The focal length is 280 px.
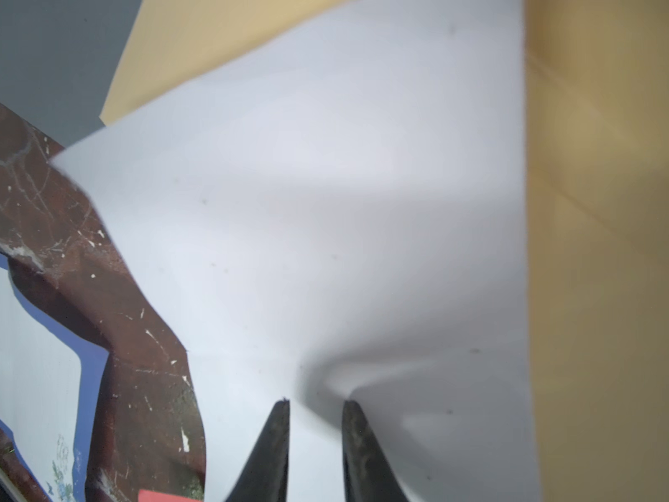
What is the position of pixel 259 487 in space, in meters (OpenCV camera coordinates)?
(-0.017, 0.048, 0.060)

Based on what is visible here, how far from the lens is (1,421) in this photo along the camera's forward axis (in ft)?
0.755

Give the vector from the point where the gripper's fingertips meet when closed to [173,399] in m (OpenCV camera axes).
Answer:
(-0.074, 0.017, 0.039)

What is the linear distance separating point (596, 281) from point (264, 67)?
4.02 inches

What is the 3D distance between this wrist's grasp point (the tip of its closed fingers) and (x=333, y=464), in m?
0.024

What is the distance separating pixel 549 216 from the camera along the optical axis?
2.79 inches

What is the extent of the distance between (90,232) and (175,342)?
3.01 inches

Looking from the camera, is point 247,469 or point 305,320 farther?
point 305,320

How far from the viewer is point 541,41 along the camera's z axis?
0.066m

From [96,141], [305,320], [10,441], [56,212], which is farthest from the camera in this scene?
[10,441]

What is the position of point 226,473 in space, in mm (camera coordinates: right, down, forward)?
(-50, 96, 126)

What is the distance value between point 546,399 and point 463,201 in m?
0.052

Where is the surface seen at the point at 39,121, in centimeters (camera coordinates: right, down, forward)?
(-16.5, -6.7, 14.4)

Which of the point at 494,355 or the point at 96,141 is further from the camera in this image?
the point at 96,141

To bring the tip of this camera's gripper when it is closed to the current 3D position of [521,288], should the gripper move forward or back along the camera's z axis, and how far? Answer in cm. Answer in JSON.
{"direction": "back", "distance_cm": 2.1}

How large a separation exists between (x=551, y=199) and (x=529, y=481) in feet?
0.232

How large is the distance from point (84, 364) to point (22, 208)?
10.6 cm

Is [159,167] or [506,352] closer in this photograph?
[506,352]

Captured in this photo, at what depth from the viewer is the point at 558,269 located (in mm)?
72

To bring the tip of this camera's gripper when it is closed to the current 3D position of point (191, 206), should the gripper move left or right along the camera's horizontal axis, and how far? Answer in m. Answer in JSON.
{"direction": "left", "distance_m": 0.049}

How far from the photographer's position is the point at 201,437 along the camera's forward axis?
0.130m

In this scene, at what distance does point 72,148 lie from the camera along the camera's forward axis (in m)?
0.136

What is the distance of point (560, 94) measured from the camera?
6.7 cm

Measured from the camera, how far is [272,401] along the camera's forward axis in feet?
0.356

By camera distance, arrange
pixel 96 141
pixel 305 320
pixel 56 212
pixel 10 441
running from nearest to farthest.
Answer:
pixel 305 320 → pixel 96 141 → pixel 56 212 → pixel 10 441

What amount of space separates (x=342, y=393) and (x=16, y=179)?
9.23 inches

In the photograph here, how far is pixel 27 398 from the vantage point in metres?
0.193
